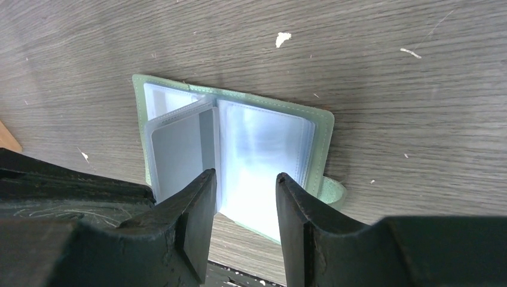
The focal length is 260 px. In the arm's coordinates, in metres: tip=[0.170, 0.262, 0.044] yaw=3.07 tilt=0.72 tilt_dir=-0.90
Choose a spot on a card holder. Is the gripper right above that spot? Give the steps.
Card holder: pixel (252, 136)
Spot straight below the gripper: (270, 158)
Gap right in the picture ≈ -0.015 m
Gap up in the picture ≈ 0.014 m
Picture right, in the arm's axes = (cos(yaw), sin(yaw)) = (cos(3.07), sin(3.07)) = (-0.997, 0.072)
Picture up, in the arm's axes = (-sin(yaw), cos(yaw)) = (-0.072, -0.997)
Move = gap right * picture right + gap up * picture up = -0.015 * (-0.997, 0.072) + 0.014 * (-0.072, -0.997) = (0.014, -0.015) m
Target = tip + move = (0.170, 0.262) + (0.014, -0.015) = (0.184, 0.247) m
Length of the move = sqrt(0.014^2 + (-0.015)^2) = 0.021 m
Lined up (within 0.02 m)? 0.021 >= 0.02, so no
